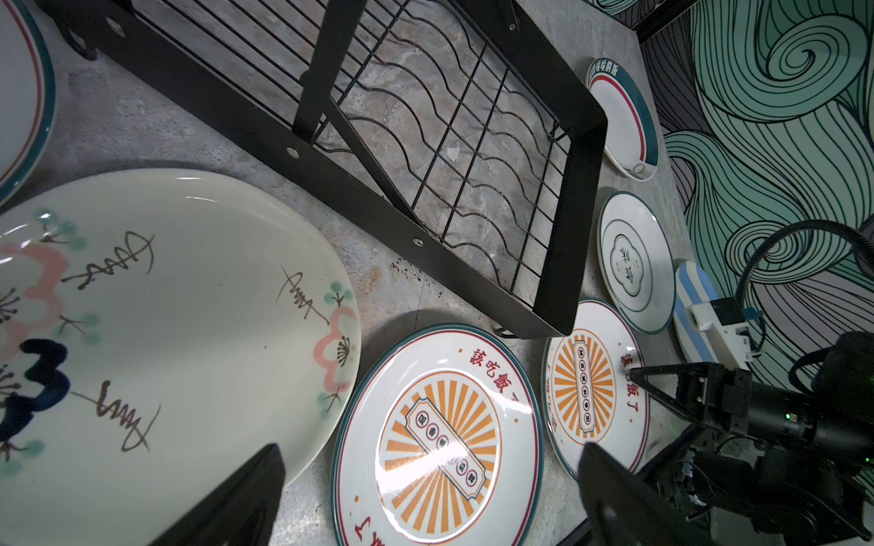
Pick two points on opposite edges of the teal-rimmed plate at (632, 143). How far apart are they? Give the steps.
True size ≈ 19.9 cm
Edge pixels: (608, 58), (641, 180)
Apparent size = √((641 − 608)² + (180 − 58)²) = 126 px
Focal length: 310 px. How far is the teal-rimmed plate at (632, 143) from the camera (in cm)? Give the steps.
Distance from the camera = focal length × true size / apparent size = 310 × 19.9 / 126 = 49.0 cm
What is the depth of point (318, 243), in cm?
22.4
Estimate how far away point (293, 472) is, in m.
0.193
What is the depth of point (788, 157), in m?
0.543
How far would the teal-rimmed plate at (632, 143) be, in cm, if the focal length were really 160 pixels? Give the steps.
Distance from the camera = focal length × true size / apparent size = 160 × 19.9 / 126 = 25.3 cm
